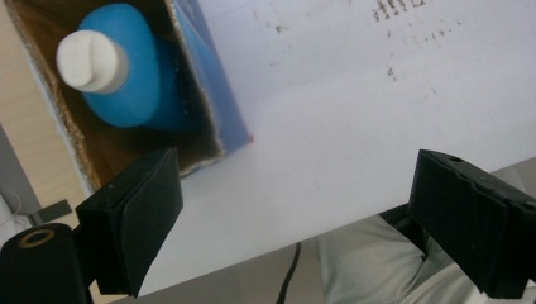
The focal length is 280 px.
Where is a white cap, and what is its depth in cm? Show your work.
Pixel: (91, 60)
Endpoints: (92, 31), (92, 91)
Size in pixels = 91 - 31 = 60 px
Actual size: about 3.1 cm
Depth = focal length * actual size / size in pixels = 280 * 3.1 / 60 = 14.5 cm
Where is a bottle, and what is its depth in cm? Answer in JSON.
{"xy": [116, 61], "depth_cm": 14.7}
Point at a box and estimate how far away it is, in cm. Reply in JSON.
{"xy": [109, 147], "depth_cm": 21.0}
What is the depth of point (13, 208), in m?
1.036
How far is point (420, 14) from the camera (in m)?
0.322
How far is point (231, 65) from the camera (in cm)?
33.2
